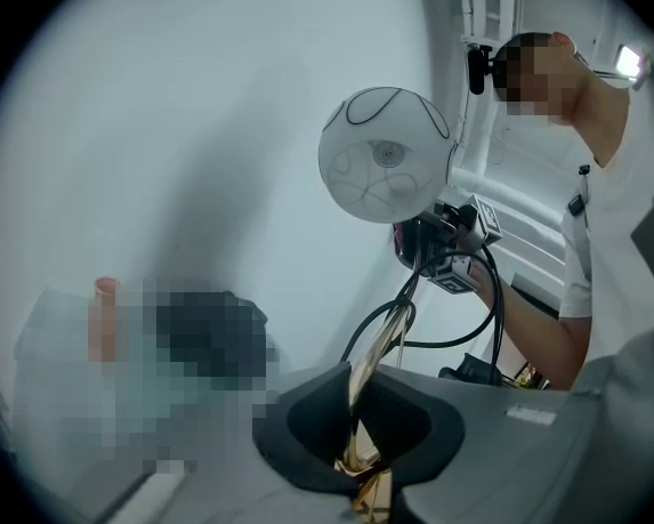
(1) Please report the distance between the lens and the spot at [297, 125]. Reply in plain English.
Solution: I'd say 16.2 inches.
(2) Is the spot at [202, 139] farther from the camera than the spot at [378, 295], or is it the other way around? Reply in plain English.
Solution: Farther: the spot at [378, 295]
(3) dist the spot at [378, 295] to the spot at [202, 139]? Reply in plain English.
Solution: About 53.8 inches.
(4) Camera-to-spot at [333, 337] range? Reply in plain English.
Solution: 53.9 inches or so.
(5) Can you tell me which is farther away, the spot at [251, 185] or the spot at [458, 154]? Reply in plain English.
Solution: The more distant is the spot at [458, 154].
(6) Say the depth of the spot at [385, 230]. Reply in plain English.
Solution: Its depth is about 52.2 inches.
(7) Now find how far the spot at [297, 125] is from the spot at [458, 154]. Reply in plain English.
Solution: Roughly 64.1 inches.
